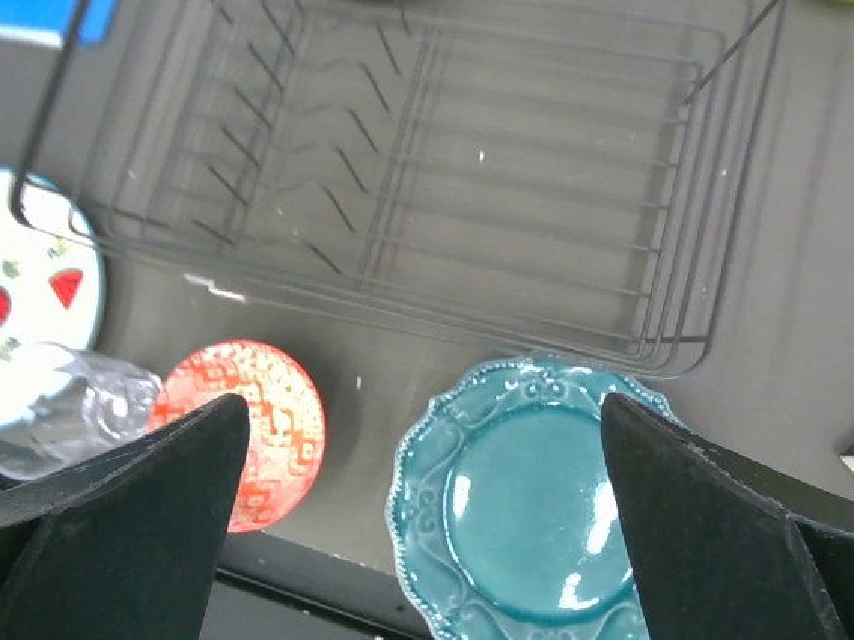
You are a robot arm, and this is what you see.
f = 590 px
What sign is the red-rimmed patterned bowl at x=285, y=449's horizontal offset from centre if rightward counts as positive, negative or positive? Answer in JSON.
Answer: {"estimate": "negative"}
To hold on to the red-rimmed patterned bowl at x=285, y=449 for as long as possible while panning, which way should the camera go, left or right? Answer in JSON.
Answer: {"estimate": "left"}
